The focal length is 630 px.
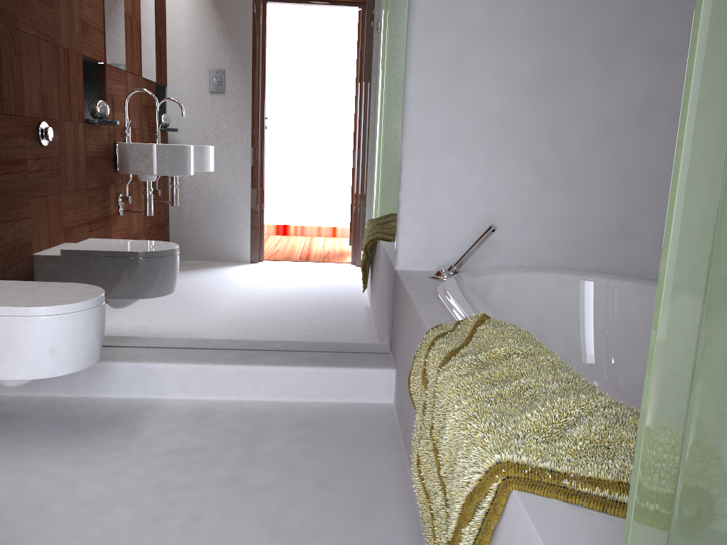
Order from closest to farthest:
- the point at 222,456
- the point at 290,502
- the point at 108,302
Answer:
1. the point at 290,502
2. the point at 222,456
3. the point at 108,302

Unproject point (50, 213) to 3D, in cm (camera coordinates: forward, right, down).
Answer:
(222, -110, -21)

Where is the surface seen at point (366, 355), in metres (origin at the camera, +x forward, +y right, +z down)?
(2.36, 0.01, 0.31)

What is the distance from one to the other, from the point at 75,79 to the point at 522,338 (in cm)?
174

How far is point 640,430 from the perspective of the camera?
1.83 feet

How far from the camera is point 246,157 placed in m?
2.22

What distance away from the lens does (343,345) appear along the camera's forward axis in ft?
7.77

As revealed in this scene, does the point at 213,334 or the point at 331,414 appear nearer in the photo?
the point at 331,414

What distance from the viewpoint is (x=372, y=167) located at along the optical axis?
88.4 inches

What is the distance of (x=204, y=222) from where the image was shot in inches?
88.8

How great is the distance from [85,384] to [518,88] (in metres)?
1.84

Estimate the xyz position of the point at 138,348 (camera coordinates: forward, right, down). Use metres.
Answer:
(2.33, -0.83, 0.28)

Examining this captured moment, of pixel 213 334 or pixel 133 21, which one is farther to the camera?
pixel 213 334

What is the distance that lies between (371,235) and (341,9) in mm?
783

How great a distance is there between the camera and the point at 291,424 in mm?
2044

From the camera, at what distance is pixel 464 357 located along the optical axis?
4.16 feet

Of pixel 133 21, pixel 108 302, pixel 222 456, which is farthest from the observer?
pixel 108 302

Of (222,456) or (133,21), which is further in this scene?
(133,21)

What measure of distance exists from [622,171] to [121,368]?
1927 millimetres

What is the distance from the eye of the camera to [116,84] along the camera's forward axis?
2.15 metres

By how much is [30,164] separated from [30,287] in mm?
539

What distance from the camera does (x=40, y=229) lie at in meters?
2.23

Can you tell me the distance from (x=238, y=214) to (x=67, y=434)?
902 mm
